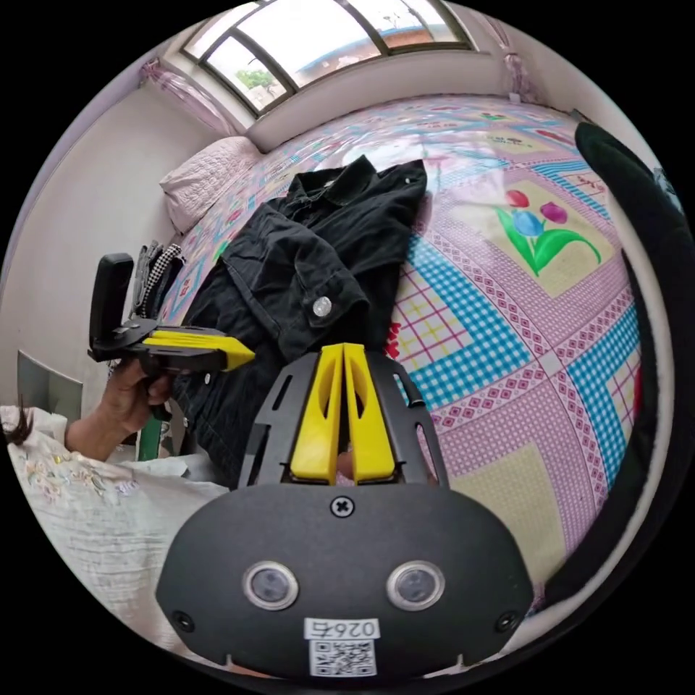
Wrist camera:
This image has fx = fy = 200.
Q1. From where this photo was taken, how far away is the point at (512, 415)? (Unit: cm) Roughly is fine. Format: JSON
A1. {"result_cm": 15}

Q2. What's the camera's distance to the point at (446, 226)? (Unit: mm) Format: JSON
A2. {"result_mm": 255}

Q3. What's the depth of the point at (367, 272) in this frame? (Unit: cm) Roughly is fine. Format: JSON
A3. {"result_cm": 24}

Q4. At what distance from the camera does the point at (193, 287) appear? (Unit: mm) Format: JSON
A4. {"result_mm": 669}

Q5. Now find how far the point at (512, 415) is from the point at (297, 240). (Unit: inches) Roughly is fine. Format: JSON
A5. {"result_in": 15}

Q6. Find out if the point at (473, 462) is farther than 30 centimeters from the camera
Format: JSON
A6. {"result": false}

